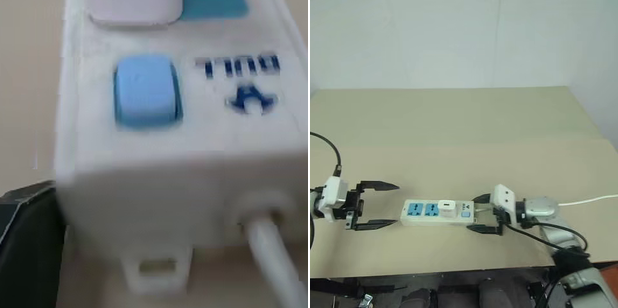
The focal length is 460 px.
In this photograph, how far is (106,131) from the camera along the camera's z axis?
0.279ft

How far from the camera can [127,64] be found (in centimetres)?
9.4

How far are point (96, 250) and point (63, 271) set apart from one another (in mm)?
14

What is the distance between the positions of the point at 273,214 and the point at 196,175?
0.061ft

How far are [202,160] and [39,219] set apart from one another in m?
0.03

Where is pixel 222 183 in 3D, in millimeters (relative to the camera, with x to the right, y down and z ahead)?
(13, 6, 87)

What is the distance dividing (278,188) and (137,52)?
0.04 meters

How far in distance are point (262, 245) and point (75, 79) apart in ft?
0.17

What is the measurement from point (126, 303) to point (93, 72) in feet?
0.16

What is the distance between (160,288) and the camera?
3.94 inches

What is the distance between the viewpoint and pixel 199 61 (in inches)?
3.96

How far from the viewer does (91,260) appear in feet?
0.35

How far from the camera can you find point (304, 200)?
0.09 meters

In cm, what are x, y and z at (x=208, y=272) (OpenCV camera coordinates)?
(1.2, 2.7, 10.3)

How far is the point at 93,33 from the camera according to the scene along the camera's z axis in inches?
4.15

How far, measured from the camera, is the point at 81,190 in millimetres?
83

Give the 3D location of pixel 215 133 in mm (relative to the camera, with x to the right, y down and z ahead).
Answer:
(12, -4, 87)

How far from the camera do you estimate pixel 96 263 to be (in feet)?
0.35
